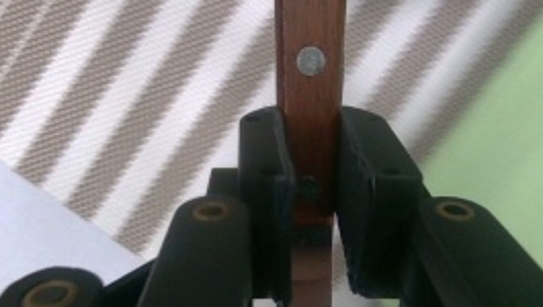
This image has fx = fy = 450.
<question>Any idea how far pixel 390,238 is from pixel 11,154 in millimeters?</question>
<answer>147</answer>
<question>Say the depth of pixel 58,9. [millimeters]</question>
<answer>164</answer>
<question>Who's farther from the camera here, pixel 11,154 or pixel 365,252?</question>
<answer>pixel 11,154</answer>
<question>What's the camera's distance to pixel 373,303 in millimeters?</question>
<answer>163</answer>
